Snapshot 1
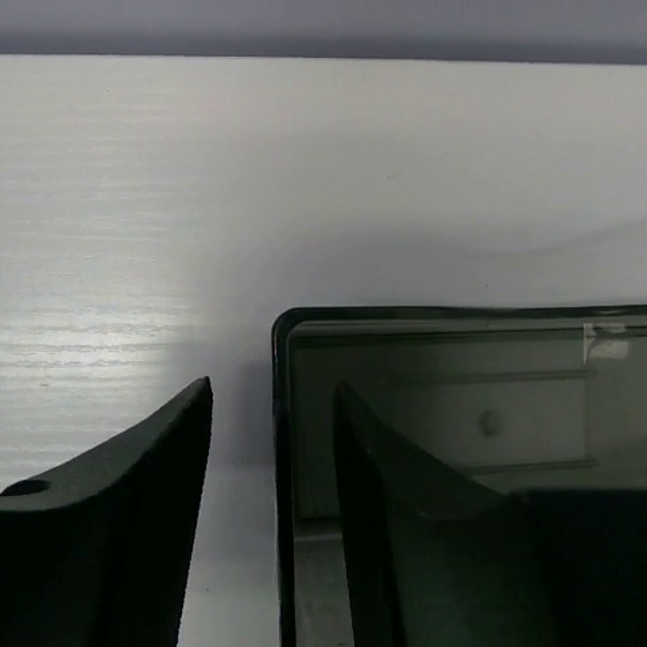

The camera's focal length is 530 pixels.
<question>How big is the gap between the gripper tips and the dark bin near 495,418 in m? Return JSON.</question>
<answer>{"value_m": 0.086}</answer>
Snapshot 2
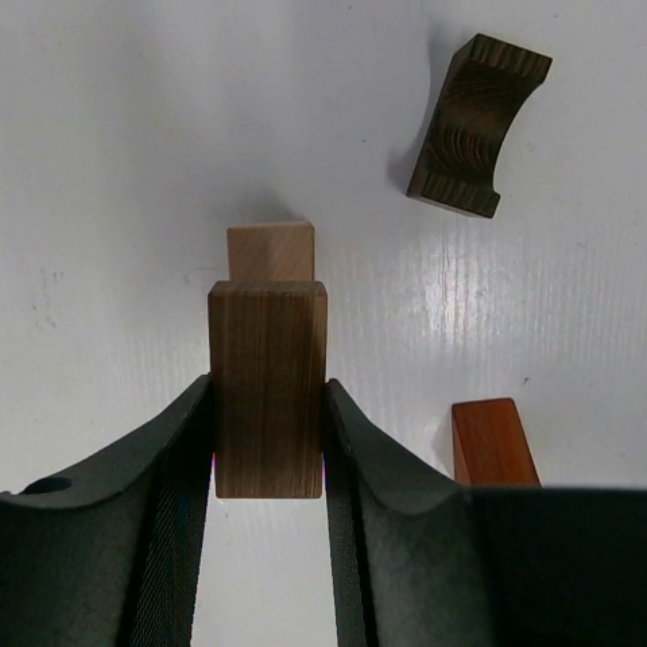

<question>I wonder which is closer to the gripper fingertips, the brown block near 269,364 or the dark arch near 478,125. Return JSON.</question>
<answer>{"value": "brown block"}</answer>
